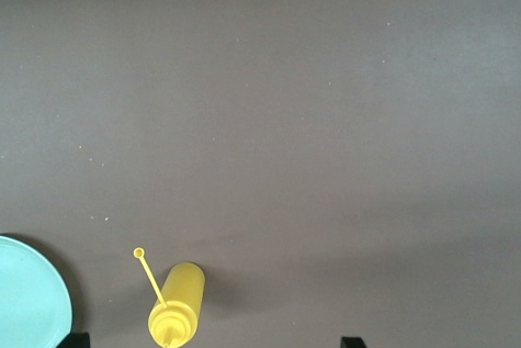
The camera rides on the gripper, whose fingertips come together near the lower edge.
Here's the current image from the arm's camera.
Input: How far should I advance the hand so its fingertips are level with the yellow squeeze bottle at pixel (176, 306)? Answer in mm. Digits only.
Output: 243
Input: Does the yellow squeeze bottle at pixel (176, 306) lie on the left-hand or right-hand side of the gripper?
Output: left
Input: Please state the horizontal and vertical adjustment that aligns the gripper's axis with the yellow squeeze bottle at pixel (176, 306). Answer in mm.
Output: left 56; down 84
